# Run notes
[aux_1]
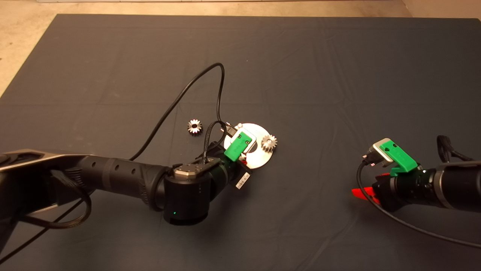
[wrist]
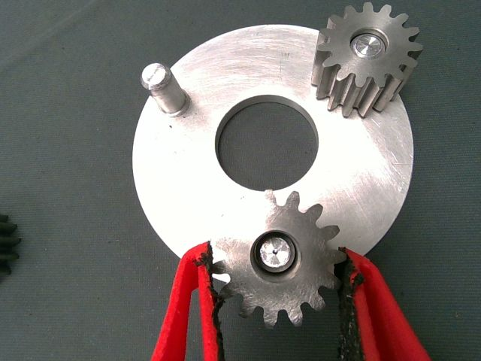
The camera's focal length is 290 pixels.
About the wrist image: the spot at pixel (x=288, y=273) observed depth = 84 mm
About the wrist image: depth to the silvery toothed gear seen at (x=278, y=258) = 86 mm
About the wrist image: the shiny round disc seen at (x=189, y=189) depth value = 140 mm
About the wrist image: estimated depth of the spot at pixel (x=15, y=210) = 154 mm
